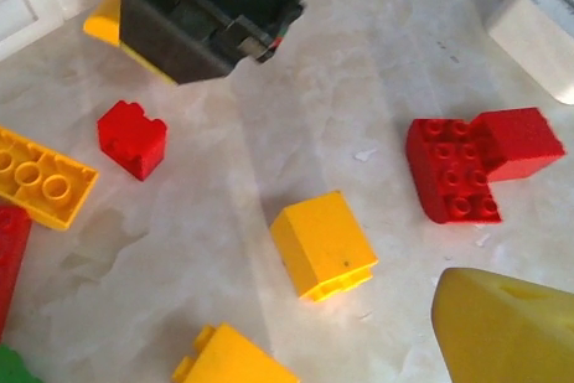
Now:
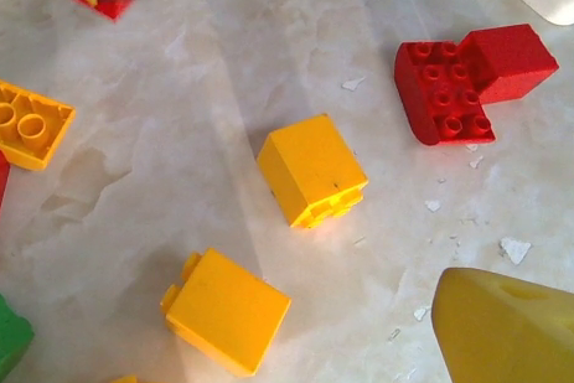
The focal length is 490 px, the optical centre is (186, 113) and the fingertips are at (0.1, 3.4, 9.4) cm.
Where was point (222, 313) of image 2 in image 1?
out of view
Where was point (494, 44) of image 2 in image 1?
[503, 126]
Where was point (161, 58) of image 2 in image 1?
[181, 120]
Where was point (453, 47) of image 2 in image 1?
[463, 126]
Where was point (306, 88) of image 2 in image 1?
[320, 157]
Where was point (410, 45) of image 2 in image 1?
[422, 122]
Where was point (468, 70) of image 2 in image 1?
[477, 149]
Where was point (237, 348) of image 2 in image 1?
out of view
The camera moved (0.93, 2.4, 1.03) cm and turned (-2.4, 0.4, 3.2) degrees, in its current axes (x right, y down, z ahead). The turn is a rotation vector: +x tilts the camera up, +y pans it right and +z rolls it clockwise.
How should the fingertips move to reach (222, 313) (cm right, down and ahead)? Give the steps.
Same point in image 1: out of view, so can't triangulate
Estimated depth ≈ 18.4 cm
Right of the camera = (x - centre x) * depth / focal length = (222 - 186) * 18.4 / 490 = 1.4 cm
Down from the camera = (y - centre y) * depth / focal length = (313 - 113) * 18.4 / 490 = 7.5 cm
Offset = (right, down, depth) - fingertips = (1.4, 7.5, 18.4) - (0.1, 3.4, 9.4) = (1.3, 4.1, 9.0) cm
Between the fingers? no
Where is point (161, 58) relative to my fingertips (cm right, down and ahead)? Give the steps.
Same point in image 1: (181, 120)
Lens distortion: small
Corrected for the turn = (181, 120) rotated by (2.4, -0.4, -3.2) degrees = (177, 100)
Parallax in y = 100 - 58 = 42 px
Pixels from centre = 100 - 113 = -13 px
Depth = (focal length * move down - pixels from centre * move ahead) / parallax = (490 * 2.4 - (-13) * 1.03) / 42 = (1176 - (-13.39)) / 42 = 1189.39 / 42 = 28.3 cm
Right of the camera = (x - centre x) * depth / focal length = (161 - 186) * 28.3 / 490 = -1.4 cm
Down from the camera = (y - centre y) * depth / focal length = (58 - 113) * 28.3 / 490 = -3.2 cm
Offset = (right, down, depth) - fingertips = (-1.4, -3.2, 28.3) - (0.1, 3.4, 9.4) = (-1.5, -6.6, 18.9) cm
Between the fingers? no
